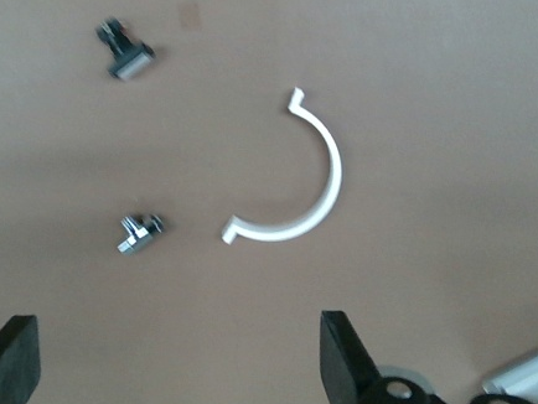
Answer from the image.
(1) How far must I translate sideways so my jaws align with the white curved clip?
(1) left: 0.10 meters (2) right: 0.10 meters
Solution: 2
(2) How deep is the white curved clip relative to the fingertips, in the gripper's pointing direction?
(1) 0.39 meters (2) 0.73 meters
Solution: 1
